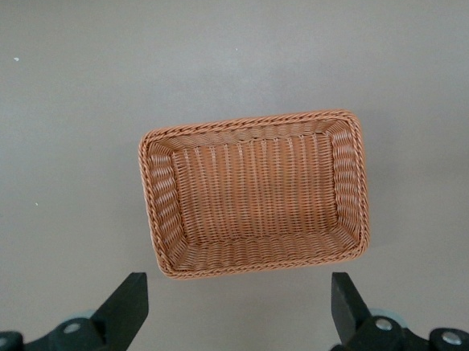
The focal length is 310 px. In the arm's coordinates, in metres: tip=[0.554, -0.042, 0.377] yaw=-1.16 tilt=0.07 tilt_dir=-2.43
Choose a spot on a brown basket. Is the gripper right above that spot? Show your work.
Brown basket: pixel (247, 194)
Spot straight below the gripper: (249, 165)
Error right in the picture ≈ -0.004 m
Error up in the picture ≈ -0.050 m
Picture right, in the arm's axes = (cos(yaw), sin(yaw)) = (cos(-1.16), sin(-1.16)) = (0.399, -0.917)
Picture up, in the arm's axes = (-sin(yaw), cos(yaw)) = (0.917, 0.399)
Move = error right · picture right + error up · picture up = -0.004 · (0.399, -0.917) + (-0.050) · (0.917, 0.399) = (-0.047, -0.016) m
New position = tip + move = (0.554, -0.042) + (-0.047, -0.016) = (0.507, -0.058) m
Distance to move = √((-0.047)² + (-0.016)²) = 0.050 m
Lined up (within 0.02 m)? 0.050 ≥ 0.02, so no
